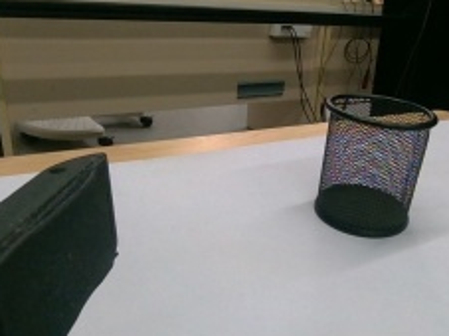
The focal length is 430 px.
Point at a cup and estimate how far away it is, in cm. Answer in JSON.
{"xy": [380, 125], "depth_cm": 31.3}
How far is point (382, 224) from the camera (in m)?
0.35
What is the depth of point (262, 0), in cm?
146.0
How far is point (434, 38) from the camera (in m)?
1.44
